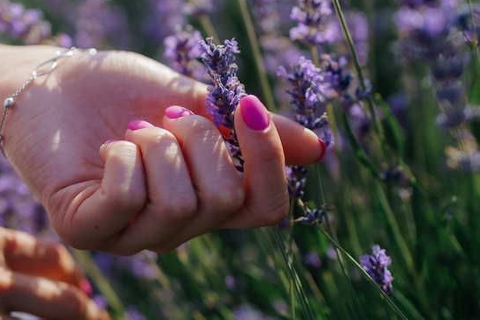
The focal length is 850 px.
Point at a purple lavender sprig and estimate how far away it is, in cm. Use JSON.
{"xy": [224, 88], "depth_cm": 27.4}
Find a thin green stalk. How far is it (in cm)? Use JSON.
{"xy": [350, 46], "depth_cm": 29.7}
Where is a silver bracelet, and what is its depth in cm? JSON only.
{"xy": [31, 78], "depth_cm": 33.9}
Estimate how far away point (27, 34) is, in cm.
41.5
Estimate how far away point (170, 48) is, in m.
0.344
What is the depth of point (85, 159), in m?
0.308
